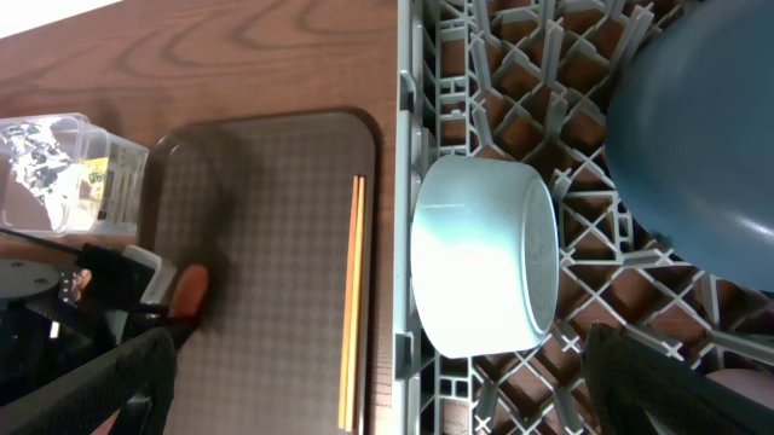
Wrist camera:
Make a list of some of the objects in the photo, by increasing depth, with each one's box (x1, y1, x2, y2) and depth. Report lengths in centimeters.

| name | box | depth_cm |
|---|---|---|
| light blue cup | [410, 156, 559, 358] | 17.9 |
| white dish rack | [392, 0, 774, 434] | 35.2 |
| gray tray | [139, 112, 375, 434] | 42.8 |
| clear plastic container | [0, 114, 149, 237] | 44.9 |

